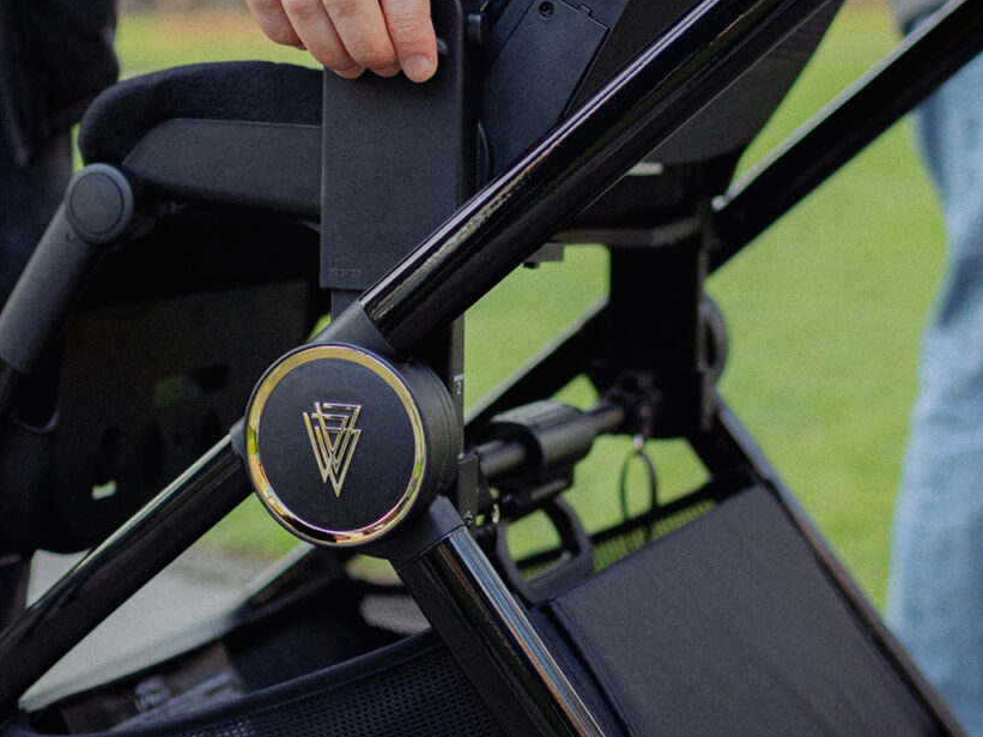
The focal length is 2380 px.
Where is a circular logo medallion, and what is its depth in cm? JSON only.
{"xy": [339, 442], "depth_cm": 97.7}
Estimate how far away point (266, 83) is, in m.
1.062
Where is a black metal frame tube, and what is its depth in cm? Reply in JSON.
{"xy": [42, 640], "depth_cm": 109.4}
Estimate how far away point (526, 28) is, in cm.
101.7
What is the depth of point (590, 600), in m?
1.063
